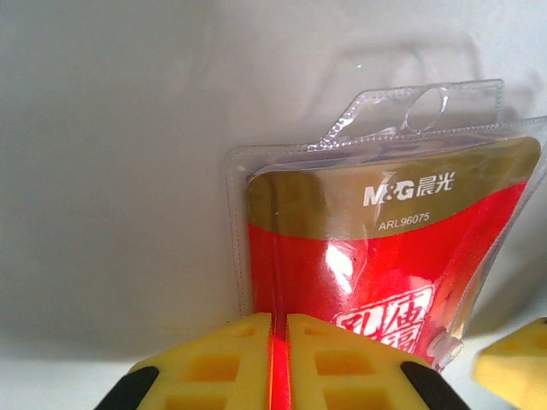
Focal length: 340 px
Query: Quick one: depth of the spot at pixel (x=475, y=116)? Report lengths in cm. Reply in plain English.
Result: The spot at pixel (x=475, y=116) has a depth from the camera of 9cm.
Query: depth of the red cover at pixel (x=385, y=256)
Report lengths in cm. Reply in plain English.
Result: The z-distance from the camera to the red cover at pixel (x=385, y=256) is 9cm.
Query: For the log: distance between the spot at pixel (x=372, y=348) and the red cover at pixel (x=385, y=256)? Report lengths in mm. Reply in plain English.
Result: The distance of the spot at pixel (x=372, y=348) from the red cover at pixel (x=385, y=256) is about 27mm.
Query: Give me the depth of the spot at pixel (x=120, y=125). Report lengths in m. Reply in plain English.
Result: The spot at pixel (x=120, y=125) lies at roughly 0.06m from the camera.
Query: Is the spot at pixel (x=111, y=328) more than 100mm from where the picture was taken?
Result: no
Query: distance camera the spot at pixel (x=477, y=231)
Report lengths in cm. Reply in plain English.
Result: From the viewpoint of this photo, the spot at pixel (x=477, y=231) is 10cm away.
